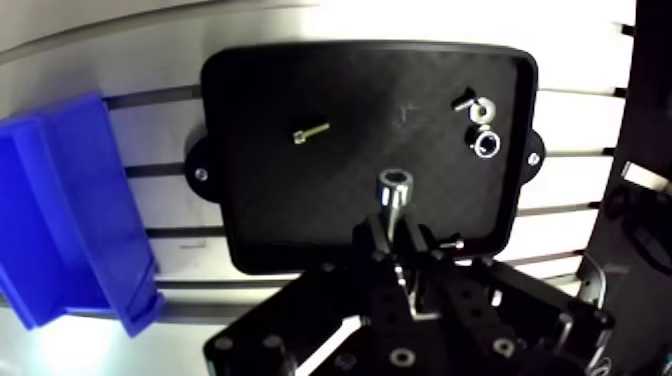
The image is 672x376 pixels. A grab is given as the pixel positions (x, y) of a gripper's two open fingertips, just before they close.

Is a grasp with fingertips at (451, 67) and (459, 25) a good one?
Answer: Yes

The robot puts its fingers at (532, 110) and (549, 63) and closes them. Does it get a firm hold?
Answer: No

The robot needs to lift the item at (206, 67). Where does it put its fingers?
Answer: [[403, 1], [407, 85]]

